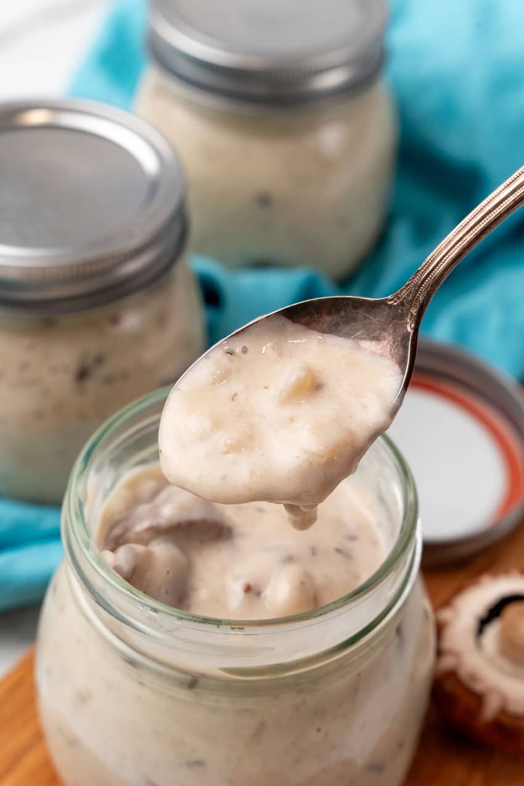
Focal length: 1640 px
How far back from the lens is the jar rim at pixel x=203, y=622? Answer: 11.8 inches.
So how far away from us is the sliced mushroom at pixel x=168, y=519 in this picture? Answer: 13.3 inches.
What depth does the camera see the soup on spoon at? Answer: 12.4 inches.
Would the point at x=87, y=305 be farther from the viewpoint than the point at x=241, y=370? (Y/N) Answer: Y.
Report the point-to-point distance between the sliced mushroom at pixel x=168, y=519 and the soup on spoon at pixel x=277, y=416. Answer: 1.5 inches.
